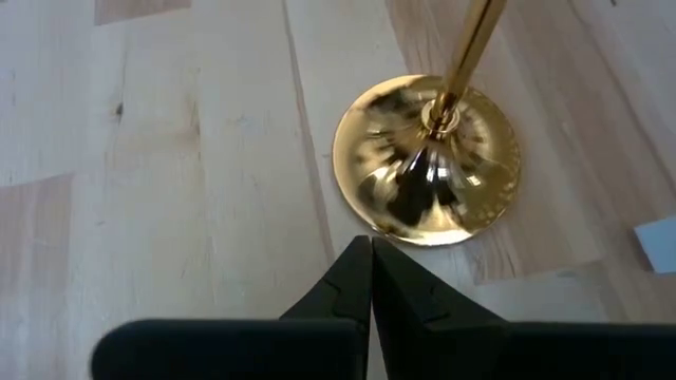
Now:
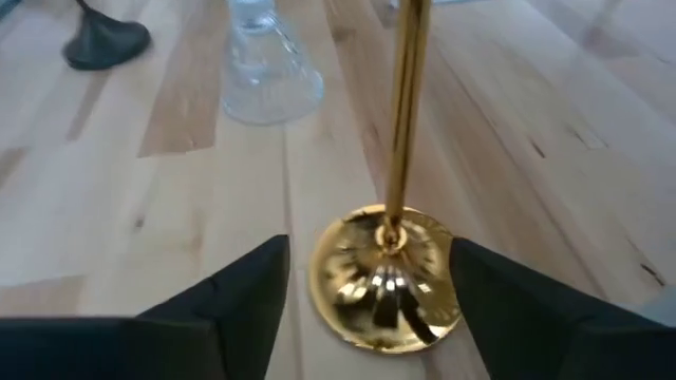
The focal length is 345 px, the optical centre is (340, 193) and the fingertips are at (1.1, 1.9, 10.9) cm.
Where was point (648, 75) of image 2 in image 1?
out of view
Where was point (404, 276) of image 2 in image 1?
[449, 166]
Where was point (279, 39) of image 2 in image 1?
out of view
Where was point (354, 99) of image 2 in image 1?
out of view
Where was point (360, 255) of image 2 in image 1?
[398, 138]
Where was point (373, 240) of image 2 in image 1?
[417, 119]
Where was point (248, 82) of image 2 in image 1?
out of view
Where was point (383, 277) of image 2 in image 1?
[424, 163]
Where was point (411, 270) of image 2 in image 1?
[459, 160]
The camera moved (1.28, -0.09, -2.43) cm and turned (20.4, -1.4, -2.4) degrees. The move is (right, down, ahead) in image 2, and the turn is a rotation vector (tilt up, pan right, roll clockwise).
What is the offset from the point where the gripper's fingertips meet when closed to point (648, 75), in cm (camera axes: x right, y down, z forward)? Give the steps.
Match in image 1: out of view, so can't triangulate
Estimated depth ~ 22.4 cm
Right of the camera ~ 20.2 cm
Down from the camera ~ -7.8 cm
Offset = (right, down, depth) - fingertips = (20.2, -7.8, 22.4) - (1.1, 1.9, 10.9) = (19.1, -9.7, 11.5) cm
Between the fingers? no
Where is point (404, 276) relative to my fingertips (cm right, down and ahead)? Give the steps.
Match in image 1: (449, 166)
Lens distortion: small
Corrected for the turn = (449, 166) rotated by (-20.4, 1.4, 2.4) degrees = (461, 297)
Shift in x = 461 - 404 = 57 px
Pixels from centre = 461 - 340 = 121 px
Depth = (focal length * move right - pixels from centre * move ahead) / shift = (345 * 1.28 - 121 * (-2.43)) / 57 = (441.6 - (-294.03)) / 57 = 735.63 / 57 = 12.9 cm
Right of the camera = (x - centre x) * depth / focal length = (404 - 340) * 12.9 / 345 = 2.4 cm
Down from the camera = (y - centre y) * depth / focal length = (276 - 193) * 12.9 / 345 = 3.1 cm
Offset = (right, down, depth) - fingertips = (2.4, 3.1, 12.9) - (1.1, 1.9, 10.9) = (1.3, 1.2, 2.0) cm
Between the fingers? no
